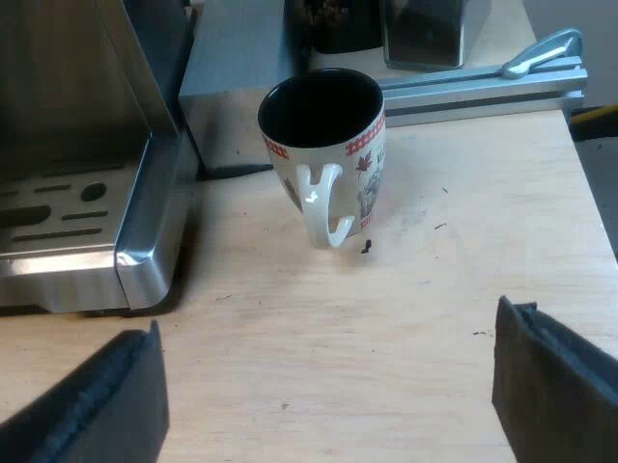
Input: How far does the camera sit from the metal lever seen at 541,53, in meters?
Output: 0.49
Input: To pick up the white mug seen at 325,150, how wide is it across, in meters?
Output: 0.07
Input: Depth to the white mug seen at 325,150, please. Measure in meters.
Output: 0.36
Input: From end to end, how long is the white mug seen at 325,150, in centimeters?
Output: 12
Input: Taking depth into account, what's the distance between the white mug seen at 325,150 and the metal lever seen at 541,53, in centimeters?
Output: 24
